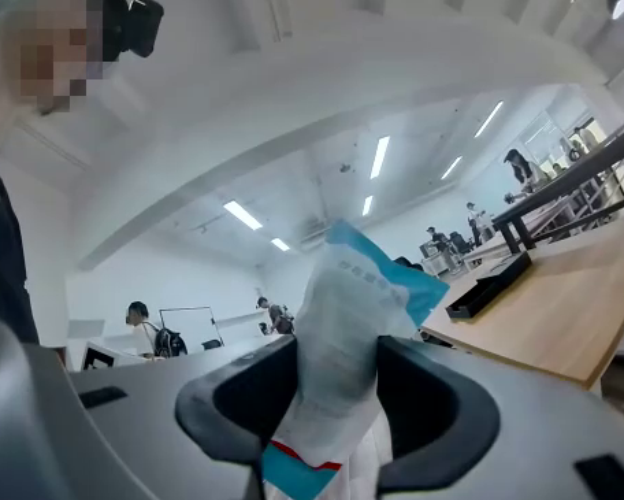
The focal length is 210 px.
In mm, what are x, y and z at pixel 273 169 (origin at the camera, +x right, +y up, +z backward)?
(-750, 1492, -3699)

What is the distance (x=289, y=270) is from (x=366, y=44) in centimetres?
632.3

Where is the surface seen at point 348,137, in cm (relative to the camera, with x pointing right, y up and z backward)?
(68.9, 225.5, -376.3)

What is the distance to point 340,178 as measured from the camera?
195.51 inches

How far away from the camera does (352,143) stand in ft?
12.98

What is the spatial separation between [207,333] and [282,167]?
10.686 ft

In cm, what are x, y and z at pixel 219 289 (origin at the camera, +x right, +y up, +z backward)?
(-217.7, -94.0, -474.7)

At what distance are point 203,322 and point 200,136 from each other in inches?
120.27

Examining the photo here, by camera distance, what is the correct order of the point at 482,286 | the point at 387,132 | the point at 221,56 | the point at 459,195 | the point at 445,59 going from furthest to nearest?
the point at 459,195 → the point at 387,132 → the point at 221,56 → the point at 445,59 → the point at 482,286

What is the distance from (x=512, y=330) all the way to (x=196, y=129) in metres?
2.23

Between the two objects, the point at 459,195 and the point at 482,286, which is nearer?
the point at 482,286

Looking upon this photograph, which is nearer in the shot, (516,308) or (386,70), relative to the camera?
(516,308)

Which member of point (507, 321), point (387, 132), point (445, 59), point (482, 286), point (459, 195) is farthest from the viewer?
point (459, 195)

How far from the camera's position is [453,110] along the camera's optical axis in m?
3.88

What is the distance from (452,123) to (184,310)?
24.697 ft

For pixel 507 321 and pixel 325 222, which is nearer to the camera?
pixel 507 321

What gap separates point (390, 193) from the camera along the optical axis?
630.8 centimetres

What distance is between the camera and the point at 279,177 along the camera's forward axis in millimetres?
4001

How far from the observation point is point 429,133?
451.1cm

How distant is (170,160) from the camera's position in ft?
4.78

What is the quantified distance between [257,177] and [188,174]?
96.61 inches

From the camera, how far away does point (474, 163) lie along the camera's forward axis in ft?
17.24

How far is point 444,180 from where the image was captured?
619.0 cm
